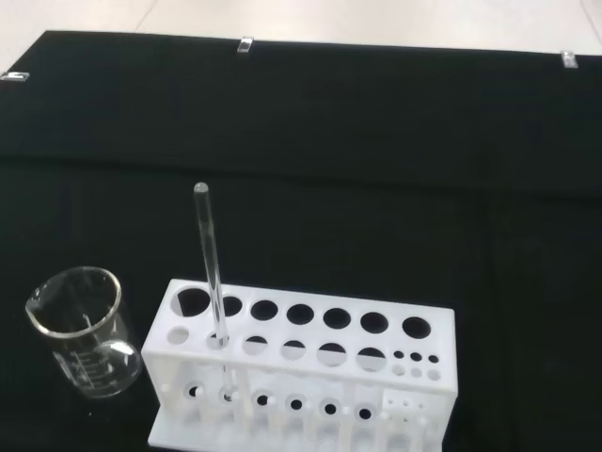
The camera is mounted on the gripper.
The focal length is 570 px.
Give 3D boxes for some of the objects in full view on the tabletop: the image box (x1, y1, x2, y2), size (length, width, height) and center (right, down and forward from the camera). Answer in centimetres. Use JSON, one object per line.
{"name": "glass beaker", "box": [25, 266, 142, 398], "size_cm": [6.6, 6.5, 9.5], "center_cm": [-17.2, 9.1, 47.9]}

